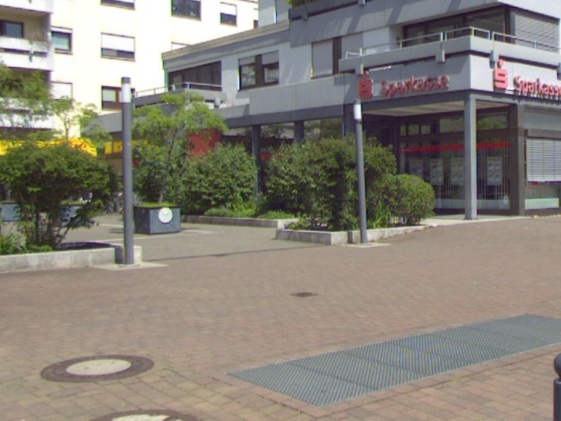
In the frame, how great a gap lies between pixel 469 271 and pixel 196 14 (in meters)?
36.5

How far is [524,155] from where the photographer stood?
2157 cm

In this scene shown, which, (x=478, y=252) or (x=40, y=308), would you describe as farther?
(x=478, y=252)

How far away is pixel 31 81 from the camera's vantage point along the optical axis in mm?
38617

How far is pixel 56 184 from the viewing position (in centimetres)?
1354

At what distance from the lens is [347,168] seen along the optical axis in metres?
17.2

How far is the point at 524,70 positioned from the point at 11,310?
1732 cm

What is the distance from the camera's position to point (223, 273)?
11.1m

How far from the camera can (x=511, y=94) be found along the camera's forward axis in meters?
21.2

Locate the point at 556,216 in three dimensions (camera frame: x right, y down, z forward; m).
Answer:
(7.89, 0.18, 20.90)

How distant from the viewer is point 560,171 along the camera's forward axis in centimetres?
2273

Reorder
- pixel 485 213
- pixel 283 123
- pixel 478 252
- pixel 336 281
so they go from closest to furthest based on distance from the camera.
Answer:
pixel 336 281 < pixel 478 252 < pixel 485 213 < pixel 283 123

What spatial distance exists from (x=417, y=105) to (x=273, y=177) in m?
4.99

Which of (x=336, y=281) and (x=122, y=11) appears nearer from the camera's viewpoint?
(x=336, y=281)

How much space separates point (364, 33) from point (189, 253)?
45.4 ft

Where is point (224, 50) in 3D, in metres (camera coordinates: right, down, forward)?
(-2.36, -6.64, 32.85)

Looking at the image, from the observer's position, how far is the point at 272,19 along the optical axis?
33.5m

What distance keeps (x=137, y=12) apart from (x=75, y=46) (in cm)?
403

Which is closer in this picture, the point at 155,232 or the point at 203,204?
the point at 155,232

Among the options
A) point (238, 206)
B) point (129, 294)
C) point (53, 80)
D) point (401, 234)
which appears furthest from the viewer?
point (53, 80)

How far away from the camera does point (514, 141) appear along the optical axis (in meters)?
21.6

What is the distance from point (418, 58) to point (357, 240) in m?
7.29

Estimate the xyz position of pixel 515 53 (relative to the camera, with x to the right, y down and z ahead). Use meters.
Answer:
(6.81, -4.37, 21.14)
